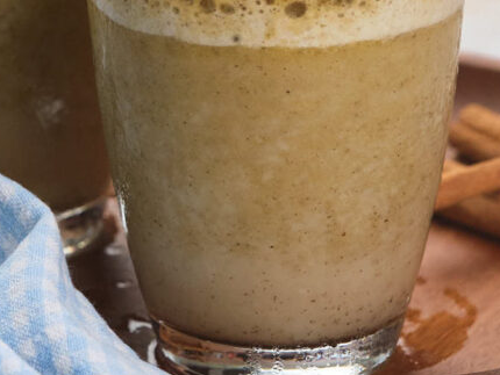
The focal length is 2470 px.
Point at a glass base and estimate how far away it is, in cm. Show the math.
Position in the image: (273, 361)
Edges: (157, 357), (385, 359)
Apparent size = √((385 − 157)² + (359 − 357)²) = 228 px
True size ≈ 5.1 cm
Depth = focal length × true size / apparent size = 2470 × 5.1 / 228 = 55.2 cm
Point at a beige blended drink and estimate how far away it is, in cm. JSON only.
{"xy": [275, 83], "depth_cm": 52.2}
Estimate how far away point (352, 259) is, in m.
0.542
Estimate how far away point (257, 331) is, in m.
0.546
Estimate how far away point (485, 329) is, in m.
0.568
